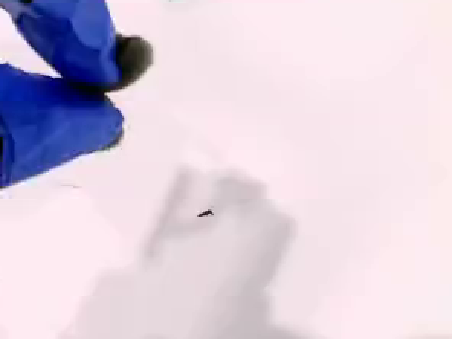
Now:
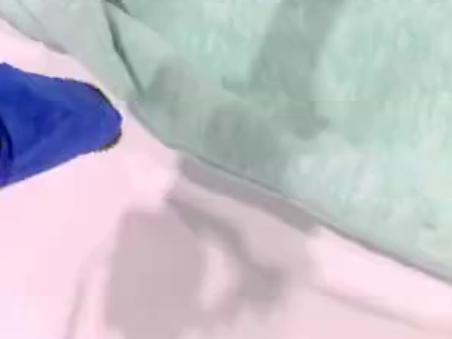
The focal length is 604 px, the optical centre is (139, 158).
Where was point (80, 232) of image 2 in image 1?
[434, 94]
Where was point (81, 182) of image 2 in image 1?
out of view
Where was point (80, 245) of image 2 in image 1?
[428, 109]
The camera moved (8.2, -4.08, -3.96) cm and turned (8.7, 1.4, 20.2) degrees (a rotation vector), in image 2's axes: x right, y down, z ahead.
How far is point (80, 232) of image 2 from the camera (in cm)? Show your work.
In image 1: (434, 94)
Lens distortion: small
Corrected for the turn = (434, 94) rotated by (-8.7, -1.4, -20.2) degrees = (388, 92)
Disparity in x = 388 - 80 = 308 px
Pixels from centre = 388 - 139 = 249 px
Depth = (focal length · move right - pixels from centre · move ahead) / disparity = (604 · 8.2 - 249 · (-3.96)) / 308 = (4952.8 - (-986.04)) / 308 = 5938.84 / 308 = 19.3 cm
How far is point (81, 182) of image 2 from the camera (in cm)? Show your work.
In image 1: out of view, so can't triangulate
Estimated depth ≈ 19.1 cm
